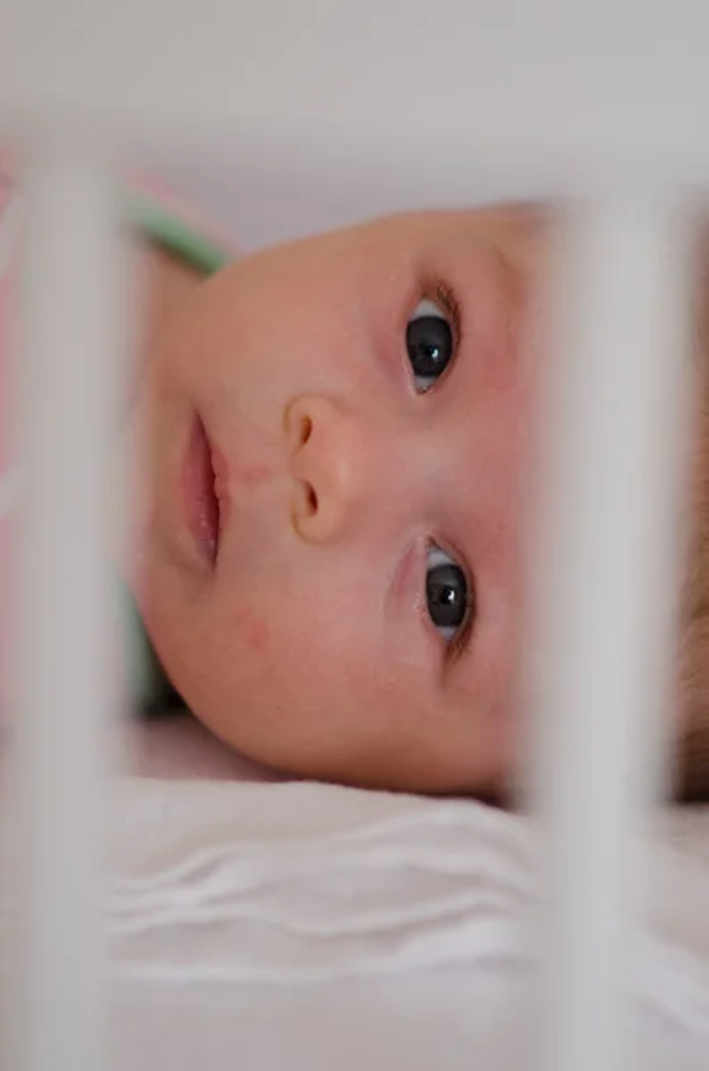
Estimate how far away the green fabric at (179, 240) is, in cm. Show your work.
Edges: (131, 202), (224, 265)
True span ≈ 2.2 cm
Apparent span = sqrt((224 - 131)^2 + (265 - 202)^2) = 112 px
Focal length ≈ 3100 px
Distance = focal length * true span / apparent span = 3100 * 2.2 / 112 = 60.9 cm
